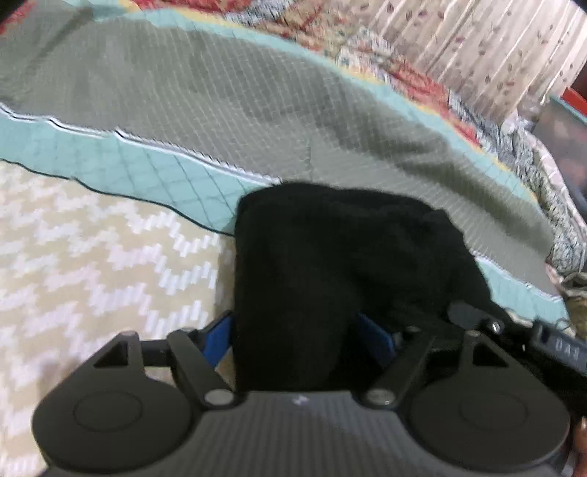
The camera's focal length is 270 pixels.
For this image, determine the depth of the spot at pixel column 345, row 163.
[A] 39 centimeters
[B] 159 centimeters
[C] 79 centimeters
A
Depth to the spot at pixel column 425, row 34, please.
[A] 71 centimeters
[B] 109 centimeters
A
How far from the camera would you say the spot at pixel column 427, row 142 is?
[A] 84 centimeters
[B] 39 centimeters
B
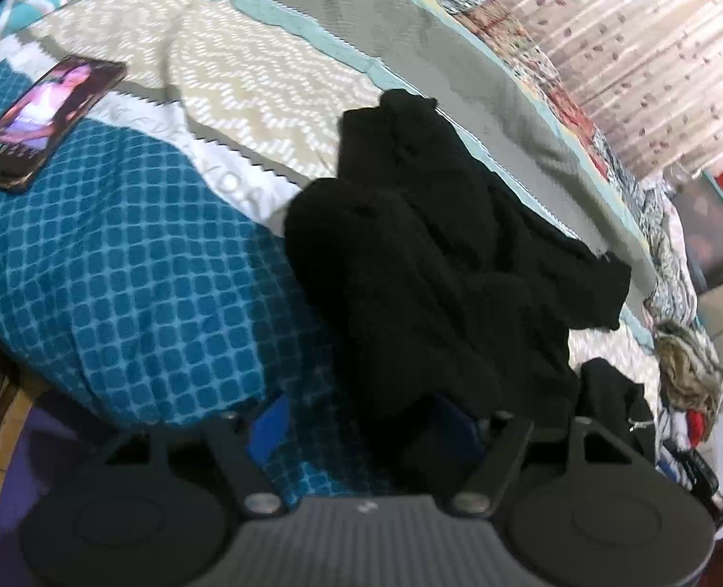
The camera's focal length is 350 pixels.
For this image, determine the depth of the spot at pixel column 237, row 492.
[A] 2 centimeters
[B] 3 centimeters
[C] 6 centimeters
C
Depth to the spot at pixel column 401, row 21, please.
[A] 53 centimeters
[B] 134 centimeters
[C] 213 centimeters
[D] 84 centimeters
A
How far from the camera would you say the spot at pixel column 77, row 434 is?
[A] 23 centimeters
[B] 13 centimeters
[C] 70 centimeters
[D] 40 centimeters
B
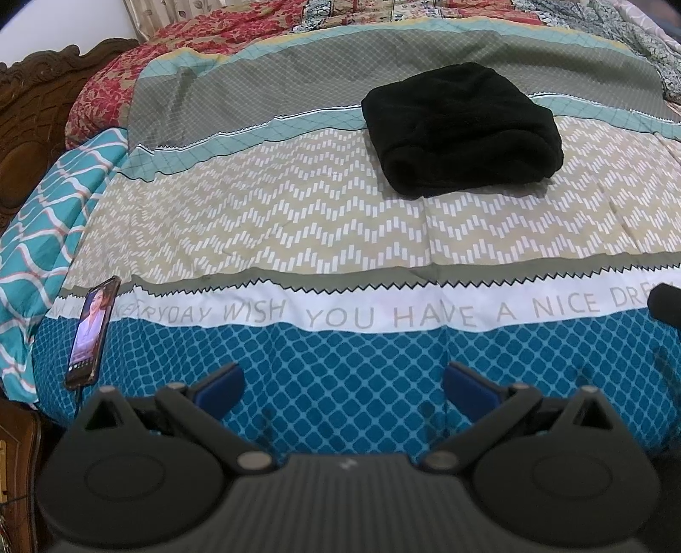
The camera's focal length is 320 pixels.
For this image, determine the depth of the spot at pixel column 469, row 349.
[A] 9 centimeters
[B] 18 centimeters
B
Depth to the spot at pixel column 568, row 269, please.
[A] 37 centimeters
[B] 20 centimeters
B
How far from the camera would you say the spot at pixel column 236, row 35 is?
[A] 27 centimeters
[B] 54 centimeters
B
